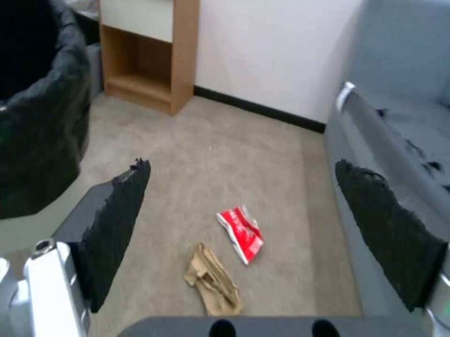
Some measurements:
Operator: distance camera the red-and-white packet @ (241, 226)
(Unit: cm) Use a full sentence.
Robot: From where the picture was taken, the red-and-white packet @ (241, 226) is about 68.8 cm away.
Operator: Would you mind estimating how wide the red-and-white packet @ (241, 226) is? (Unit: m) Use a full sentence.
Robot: A gripper closing on the red-and-white packet @ (241, 226) needs an opening of about 0.085 m.
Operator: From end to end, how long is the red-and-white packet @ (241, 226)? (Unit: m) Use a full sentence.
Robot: The longest measurement of the red-and-white packet @ (241, 226) is around 0.147 m.
